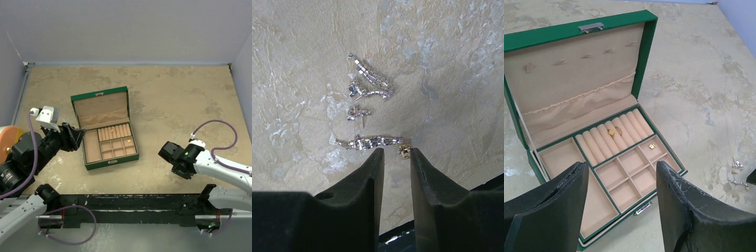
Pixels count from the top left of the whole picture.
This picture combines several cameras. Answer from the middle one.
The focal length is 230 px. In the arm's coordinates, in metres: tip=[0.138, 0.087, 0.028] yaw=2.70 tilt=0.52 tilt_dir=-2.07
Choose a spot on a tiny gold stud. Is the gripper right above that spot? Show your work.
Tiny gold stud: at (404, 150)
Going straight down, the gripper lands at: (396, 138)
Offset right in the image ≈ 0.006 m
Offset up in the image ≈ -0.010 m
Image right, in the arm's axes = (cos(yaw), sin(yaw)) = (cos(2.70), sin(2.70)) = (-0.904, 0.427)
Image up, in the arm's axes = (-sin(yaw), cos(yaw)) = (-0.427, -0.904)
Move = offset right × image right + offset up × image up = 0.006 × (-0.904, 0.427) + (-0.010) × (-0.427, -0.904) = (-0.001, 0.012) m
Goal = tip + move = (0.138, 0.087) + (-0.001, 0.012) = (0.137, 0.099) m
Distance to move = √((-0.001)² + 0.012²) = 0.012 m
Lined up (within 0.02 m)? 0.012 < 0.02, so yes
